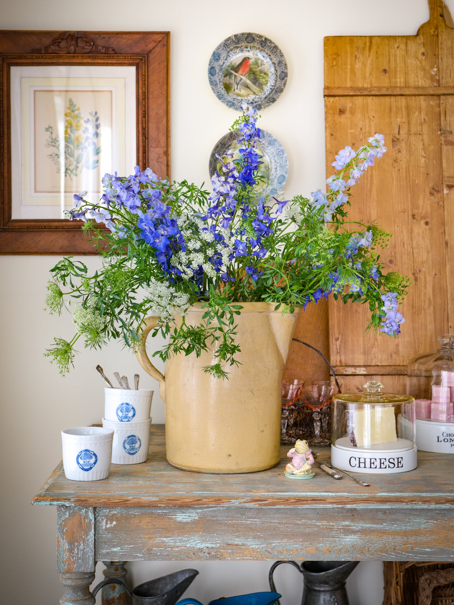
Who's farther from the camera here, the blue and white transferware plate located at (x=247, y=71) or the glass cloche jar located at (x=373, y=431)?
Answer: blue and white transferware plate
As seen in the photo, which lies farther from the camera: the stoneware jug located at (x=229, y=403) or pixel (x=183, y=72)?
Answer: pixel (x=183, y=72)
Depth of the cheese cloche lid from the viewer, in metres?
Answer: 1.5
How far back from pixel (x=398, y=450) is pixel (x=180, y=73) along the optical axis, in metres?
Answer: 0.4
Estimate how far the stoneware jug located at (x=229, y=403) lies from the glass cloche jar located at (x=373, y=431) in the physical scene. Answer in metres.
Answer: 0.3
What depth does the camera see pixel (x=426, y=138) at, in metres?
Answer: 1.9
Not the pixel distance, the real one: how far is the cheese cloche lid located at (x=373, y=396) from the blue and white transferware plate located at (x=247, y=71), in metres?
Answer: 0.9
